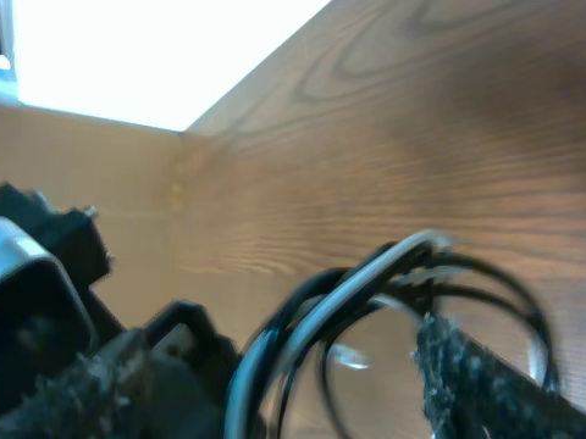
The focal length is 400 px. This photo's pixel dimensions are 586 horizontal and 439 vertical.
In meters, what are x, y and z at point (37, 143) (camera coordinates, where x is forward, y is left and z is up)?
(0.801, 0.538, 0.161)

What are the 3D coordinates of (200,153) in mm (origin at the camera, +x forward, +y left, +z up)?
(860, 203, 146)

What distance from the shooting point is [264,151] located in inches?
24.65

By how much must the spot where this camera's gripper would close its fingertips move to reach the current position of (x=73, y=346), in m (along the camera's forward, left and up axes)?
(0.010, 0.055, 0.000)

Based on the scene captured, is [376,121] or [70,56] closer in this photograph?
[376,121]

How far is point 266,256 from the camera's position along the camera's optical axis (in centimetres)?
59.7

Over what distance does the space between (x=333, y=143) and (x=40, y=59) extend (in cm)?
56.3

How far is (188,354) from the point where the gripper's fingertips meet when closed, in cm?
6.1

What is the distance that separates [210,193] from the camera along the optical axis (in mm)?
798

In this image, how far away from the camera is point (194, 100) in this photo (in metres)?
0.813

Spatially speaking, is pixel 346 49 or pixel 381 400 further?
pixel 346 49

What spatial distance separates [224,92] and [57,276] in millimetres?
733

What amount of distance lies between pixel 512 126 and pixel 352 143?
0.589ft

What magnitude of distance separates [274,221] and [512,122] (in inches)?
13.71

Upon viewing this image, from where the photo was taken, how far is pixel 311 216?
51.3cm

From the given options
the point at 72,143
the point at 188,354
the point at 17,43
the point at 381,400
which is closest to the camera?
the point at 188,354

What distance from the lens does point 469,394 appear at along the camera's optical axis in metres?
0.072

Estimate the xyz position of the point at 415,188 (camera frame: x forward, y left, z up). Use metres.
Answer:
(0.381, -0.116, 0.030)

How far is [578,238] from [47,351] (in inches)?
12.02

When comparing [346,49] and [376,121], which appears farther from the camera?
[346,49]

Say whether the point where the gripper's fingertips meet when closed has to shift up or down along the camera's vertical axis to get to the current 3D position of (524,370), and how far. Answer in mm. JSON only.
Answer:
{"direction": "down", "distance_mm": 74}

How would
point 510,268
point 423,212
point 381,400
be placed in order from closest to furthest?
point 510,268
point 423,212
point 381,400

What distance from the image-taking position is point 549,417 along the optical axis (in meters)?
0.061

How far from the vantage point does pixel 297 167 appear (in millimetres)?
548

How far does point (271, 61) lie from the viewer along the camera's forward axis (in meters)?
0.626

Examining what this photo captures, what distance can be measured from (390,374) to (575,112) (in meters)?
0.271

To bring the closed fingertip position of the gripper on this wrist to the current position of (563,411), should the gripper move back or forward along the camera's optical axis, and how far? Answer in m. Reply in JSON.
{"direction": "back", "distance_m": 0.033}
